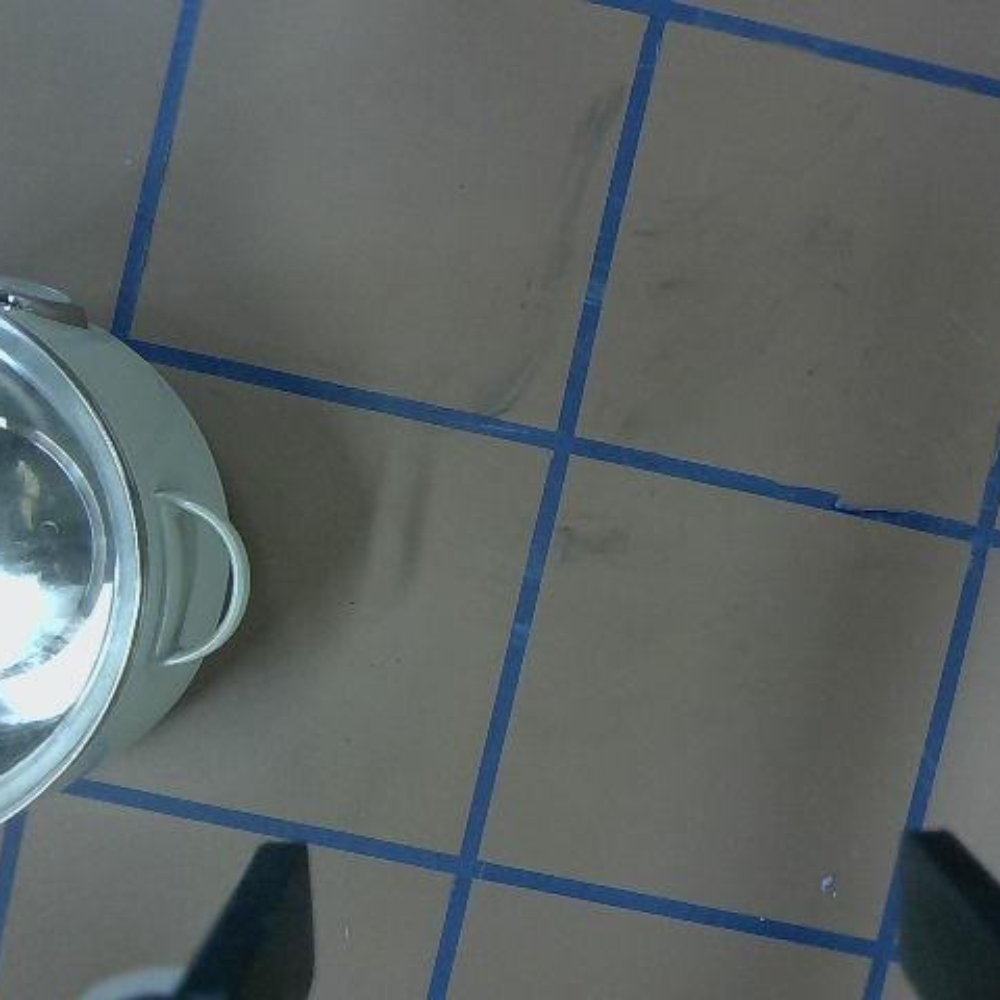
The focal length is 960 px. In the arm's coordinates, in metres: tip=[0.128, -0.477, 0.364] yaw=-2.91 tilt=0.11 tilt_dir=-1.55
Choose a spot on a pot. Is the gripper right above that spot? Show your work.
Pot: pixel (51, 561)
Spot straight below the gripper: (535, 616)
Offset right in the image: about -0.231 m
Offset up in the image: about 0.037 m
Image right, in the arm's axes = (cos(yaw), sin(yaw)) = (cos(-2.91), sin(-2.91)) = (-0.973, -0.230)
Image up, in the arm's axes = (-sin(yaw), cos(yaw)) = (0.230, -0.973)
Move = offset right * image right + offset up * image up = -0.231 * (-0.973, -0.230) + 0.037 * (0.230, -0.973) = (0.233, 0.017) m
Target = tip + move = (0.128, -0.477) + (0.233, 0.017) = (0.361, -0.460) m
Length of the move = sqrt(0.233^2 + 0.017^2) = 0.234 m
Lined up (within 0.02 m)? 0.234 >= 0.02, so no
